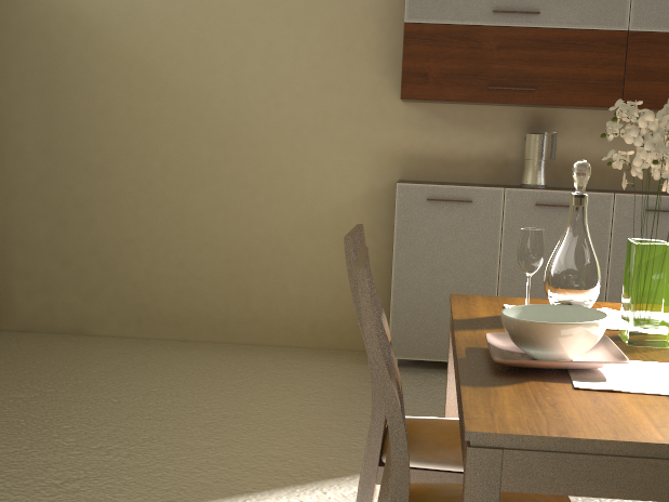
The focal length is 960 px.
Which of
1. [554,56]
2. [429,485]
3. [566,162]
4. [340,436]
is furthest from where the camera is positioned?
[566,162]

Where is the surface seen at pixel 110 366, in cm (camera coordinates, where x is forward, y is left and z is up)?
(509, 118, -61)

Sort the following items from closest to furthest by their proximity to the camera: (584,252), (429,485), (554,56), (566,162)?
(429,485) < (584,252) < (554,56) < (566,162)

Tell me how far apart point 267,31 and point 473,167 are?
1.39m

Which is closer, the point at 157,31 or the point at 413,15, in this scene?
the point at 413,15

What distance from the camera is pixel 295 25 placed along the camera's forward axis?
5.46 metres

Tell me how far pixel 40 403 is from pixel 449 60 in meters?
2.66

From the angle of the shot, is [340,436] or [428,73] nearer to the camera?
[340,436]

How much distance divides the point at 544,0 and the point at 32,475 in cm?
338

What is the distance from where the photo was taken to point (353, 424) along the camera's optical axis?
420 centimetres

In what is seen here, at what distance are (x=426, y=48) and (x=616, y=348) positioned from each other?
327 centimetres

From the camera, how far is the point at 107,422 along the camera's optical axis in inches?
162

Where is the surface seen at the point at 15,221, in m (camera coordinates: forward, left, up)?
(5.76, 1.89, 0.17)

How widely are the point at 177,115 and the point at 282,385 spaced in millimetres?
1766

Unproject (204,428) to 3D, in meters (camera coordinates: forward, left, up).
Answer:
(4.07, 0.55, -0.76)

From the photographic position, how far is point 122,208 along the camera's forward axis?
18.6ft

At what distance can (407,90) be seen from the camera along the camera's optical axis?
5100 mm

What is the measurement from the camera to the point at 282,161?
5.55 metres

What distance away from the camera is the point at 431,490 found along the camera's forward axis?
2133mm

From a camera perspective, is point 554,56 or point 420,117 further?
point 420,117

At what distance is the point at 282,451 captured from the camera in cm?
381

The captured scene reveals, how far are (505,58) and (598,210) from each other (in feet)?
3.08

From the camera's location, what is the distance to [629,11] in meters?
4.94
